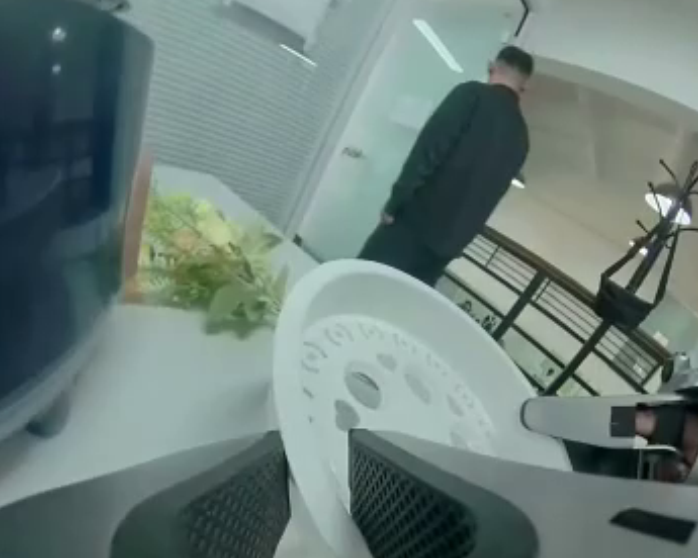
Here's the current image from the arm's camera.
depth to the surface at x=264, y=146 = 1.042 meters
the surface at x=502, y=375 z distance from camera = 0.213 meters
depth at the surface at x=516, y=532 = 0.049 meters
